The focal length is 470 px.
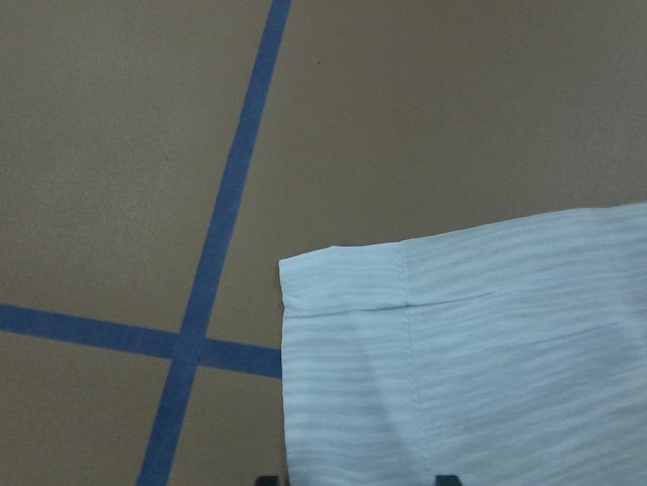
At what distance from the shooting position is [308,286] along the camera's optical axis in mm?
183

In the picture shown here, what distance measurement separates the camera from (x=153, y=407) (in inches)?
6.56

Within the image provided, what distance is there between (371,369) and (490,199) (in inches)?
3.48

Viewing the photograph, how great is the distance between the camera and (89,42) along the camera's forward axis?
0.766ft

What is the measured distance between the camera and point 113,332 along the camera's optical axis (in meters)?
0.177

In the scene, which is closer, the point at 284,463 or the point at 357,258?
the point at 284,463

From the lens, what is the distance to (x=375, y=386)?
0.550 feet

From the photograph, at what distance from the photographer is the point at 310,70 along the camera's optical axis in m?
0.227

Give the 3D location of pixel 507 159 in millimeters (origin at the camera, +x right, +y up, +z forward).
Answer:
(81, 38, 207)

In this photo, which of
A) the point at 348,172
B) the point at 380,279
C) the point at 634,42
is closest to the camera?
the point at 380,279

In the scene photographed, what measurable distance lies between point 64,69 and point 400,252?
18.3 cm

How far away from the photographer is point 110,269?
187 millimetres

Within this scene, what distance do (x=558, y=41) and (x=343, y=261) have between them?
162mm

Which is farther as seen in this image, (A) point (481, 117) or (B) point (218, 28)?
(B) point (218, 28)

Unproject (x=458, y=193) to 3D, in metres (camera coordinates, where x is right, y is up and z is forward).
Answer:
(0.057, 0.022, 0.200)

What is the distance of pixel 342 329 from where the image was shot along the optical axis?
0.577ft

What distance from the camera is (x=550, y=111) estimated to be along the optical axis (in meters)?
0.217

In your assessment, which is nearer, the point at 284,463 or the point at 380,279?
the point at 284,463

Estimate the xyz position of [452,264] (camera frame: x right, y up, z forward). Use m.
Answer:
(0.051, -0.007, 0.187)

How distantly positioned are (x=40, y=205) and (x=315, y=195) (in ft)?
0.380

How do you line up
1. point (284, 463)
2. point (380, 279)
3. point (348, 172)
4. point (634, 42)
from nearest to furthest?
point (284, 463), point (380, 279), point (348, 172), point (634, 42)

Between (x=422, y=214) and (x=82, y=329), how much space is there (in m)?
0.141

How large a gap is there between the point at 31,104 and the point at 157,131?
0.206 feet
